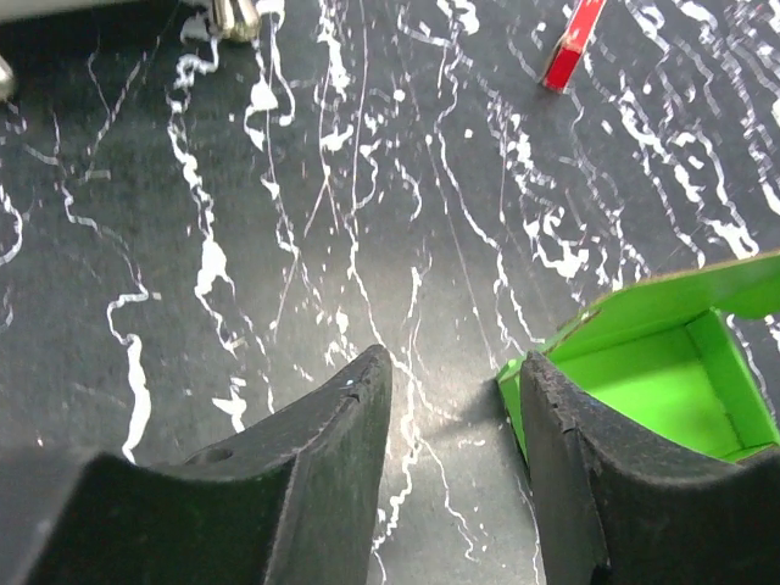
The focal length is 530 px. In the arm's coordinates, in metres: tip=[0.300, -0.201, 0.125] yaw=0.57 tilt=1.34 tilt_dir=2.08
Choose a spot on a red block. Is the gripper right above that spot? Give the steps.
Red block: at (573, 42)
Spot straight below the gripper: (394, 435)
Gap right in the image ≈ 0.091 m
Gap up in the image ≈ 0.241 m
Image right, in the arm's axes = (cos(yaw), sin(yaw)) = (cos(0.57), sin(0.57)) = (0.842, 0.540)
Image up, in the arm's axes = (-sin(yaw), cos(yaw)) = (-0.540, 0.842)
Move = gap right × image right + gap up × image up = 0.091 × (0.842, 0.540) + 0.241 × (-0.540, 0.842) = (-0.054, 0.252) m
New position = tip + move = (0.300, -0.201) + (-0.054, 0.252) = (0.246, 0.051) m
Distance to move = √((-0.054)² + 0.252²) = 0.258 m
Lined up (within 0.02 m)? 0.258 ≥ 0.02, so no
